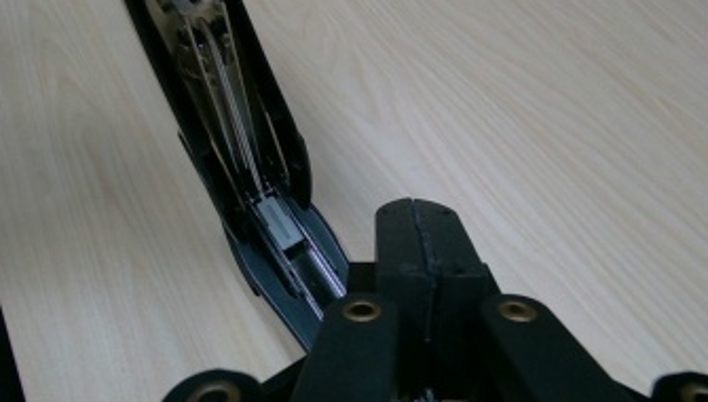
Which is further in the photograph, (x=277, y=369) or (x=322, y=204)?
(x=322, y=204)

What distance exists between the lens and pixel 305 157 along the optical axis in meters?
0.222

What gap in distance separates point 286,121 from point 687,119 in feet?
0.927

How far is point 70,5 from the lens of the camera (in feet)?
1.171

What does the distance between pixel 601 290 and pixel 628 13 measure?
0.243m

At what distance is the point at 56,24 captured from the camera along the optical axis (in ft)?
1.138

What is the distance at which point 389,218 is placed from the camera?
0.112 metres

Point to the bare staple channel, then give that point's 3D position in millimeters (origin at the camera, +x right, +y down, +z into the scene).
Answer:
(315, 276), at (-18, 36, 220)

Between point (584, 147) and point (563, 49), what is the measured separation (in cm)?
8.9

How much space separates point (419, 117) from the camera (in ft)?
1.017

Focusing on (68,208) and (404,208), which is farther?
(68,208)

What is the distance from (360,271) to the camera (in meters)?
0.094

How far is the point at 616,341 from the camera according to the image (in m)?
0.240

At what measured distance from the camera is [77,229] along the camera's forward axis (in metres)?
0.269

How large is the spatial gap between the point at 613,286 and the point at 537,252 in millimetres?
46

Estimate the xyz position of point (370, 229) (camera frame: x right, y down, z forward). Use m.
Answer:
(0.010, 0.017, 0.270)

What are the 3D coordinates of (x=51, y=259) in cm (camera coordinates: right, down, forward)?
(-16.8, 3.3, 26.0)

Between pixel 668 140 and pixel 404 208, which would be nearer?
pixel 404 208
